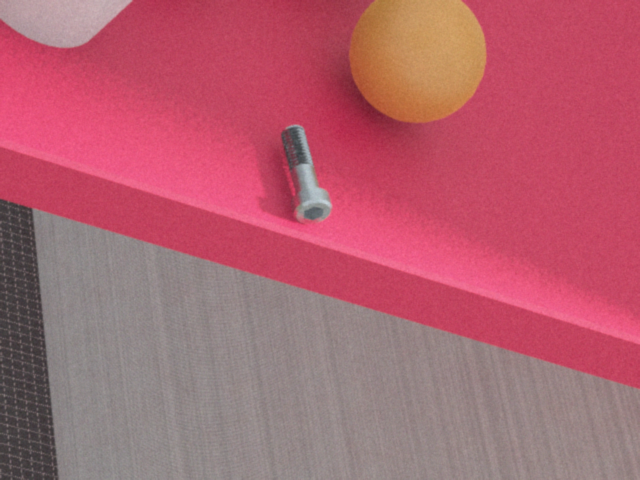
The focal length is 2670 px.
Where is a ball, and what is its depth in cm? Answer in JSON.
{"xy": [417, 57], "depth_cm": 108.2}
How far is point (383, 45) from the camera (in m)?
1.086
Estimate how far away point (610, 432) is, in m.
1.405
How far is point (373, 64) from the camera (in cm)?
109.0
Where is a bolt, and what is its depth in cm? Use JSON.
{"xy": [304, 178], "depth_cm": 104.5}
